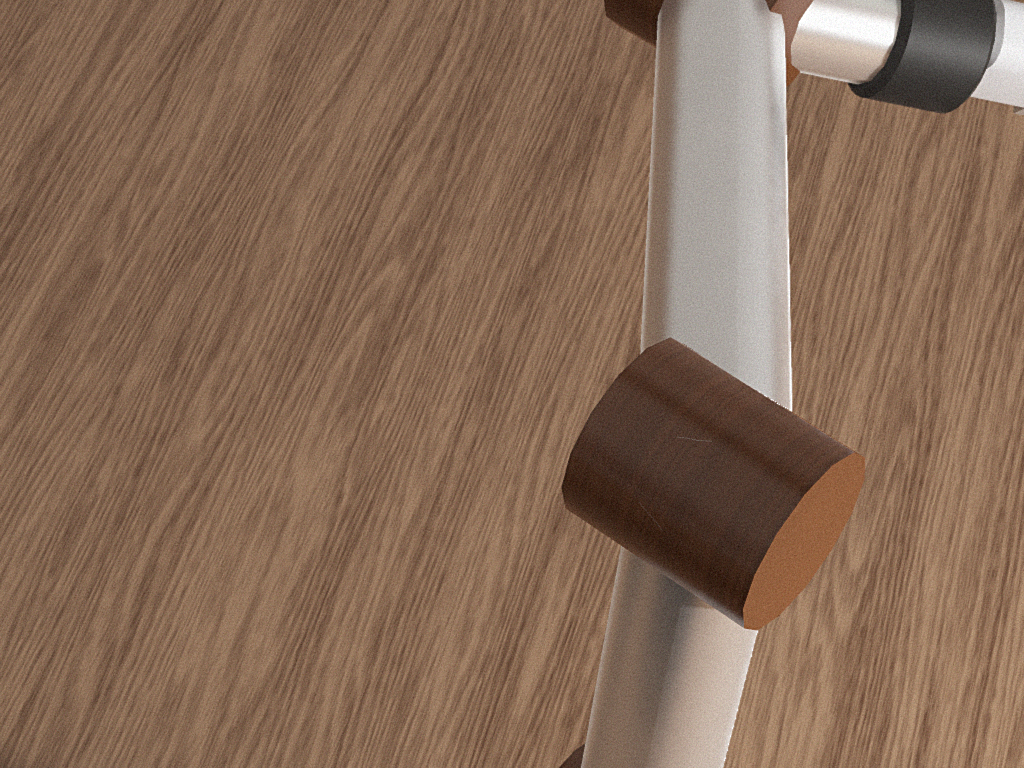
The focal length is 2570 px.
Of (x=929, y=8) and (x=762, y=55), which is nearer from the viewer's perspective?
(x=762, y=55)

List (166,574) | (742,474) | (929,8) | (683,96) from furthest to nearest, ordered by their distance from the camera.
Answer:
1. (166,574)
2. (929,8)
3. (683,96)
4. (742,474)

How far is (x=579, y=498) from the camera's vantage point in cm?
82.0

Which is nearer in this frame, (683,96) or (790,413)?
(790,413)

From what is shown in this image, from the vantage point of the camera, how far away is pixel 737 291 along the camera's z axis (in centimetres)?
86.4

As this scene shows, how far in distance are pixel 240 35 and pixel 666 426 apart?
0.804 meters

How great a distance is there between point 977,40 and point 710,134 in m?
0.187

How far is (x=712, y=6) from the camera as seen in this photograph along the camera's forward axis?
3.295 ft

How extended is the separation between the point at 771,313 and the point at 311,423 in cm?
52.8

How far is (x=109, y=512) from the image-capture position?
4.303 ft

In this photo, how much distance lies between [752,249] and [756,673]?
16.77 inches

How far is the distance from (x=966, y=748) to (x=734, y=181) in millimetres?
437

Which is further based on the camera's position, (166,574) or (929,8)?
(166,574)

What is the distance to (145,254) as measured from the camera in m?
1.427

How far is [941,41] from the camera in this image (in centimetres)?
106.3

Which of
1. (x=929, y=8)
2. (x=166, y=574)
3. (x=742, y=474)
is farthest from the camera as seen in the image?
(x=166, y=574)

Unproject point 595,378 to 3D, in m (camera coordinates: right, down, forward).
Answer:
(0.045, -0.003, 1.384)

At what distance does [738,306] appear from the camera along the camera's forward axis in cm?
85.8

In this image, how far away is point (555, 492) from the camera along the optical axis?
133.3 cm

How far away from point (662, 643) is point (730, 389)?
9.5cm

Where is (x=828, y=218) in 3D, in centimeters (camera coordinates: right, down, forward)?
(18.1, -9.5, 146.9)

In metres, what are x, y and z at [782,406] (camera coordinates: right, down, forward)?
(0.087, 0.007, 0.823)

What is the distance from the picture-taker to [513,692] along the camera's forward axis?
125.3 cm
